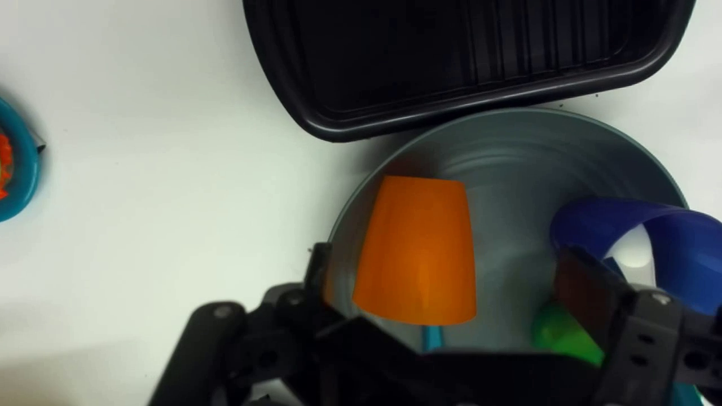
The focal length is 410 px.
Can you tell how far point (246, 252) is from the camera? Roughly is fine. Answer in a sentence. In this image, the depth of point (246, 252) is roughly 303mm.
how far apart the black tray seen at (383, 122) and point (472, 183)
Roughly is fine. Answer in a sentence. Point (472, 183) lies at a distance from the black tray seen at (383, 122) of about 80mm.
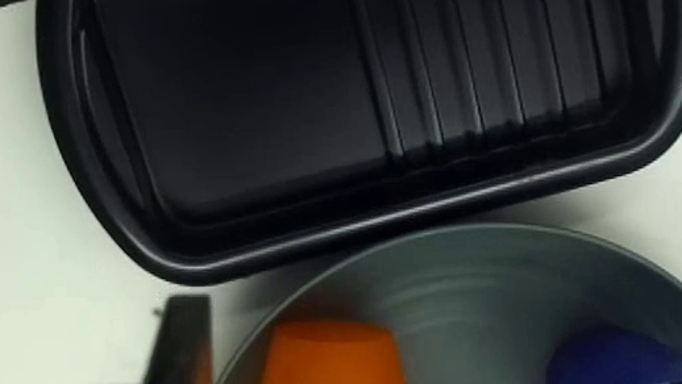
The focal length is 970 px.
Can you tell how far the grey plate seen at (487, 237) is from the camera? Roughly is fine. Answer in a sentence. In this image, the depth of the grey plate seen at (487, 237) is roughly 396mm.
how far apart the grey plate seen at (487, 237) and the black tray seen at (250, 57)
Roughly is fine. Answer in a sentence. The black tray seen at (250, 57) lies at a distance from the grey plate seen at (487, 237) of about 121mm.
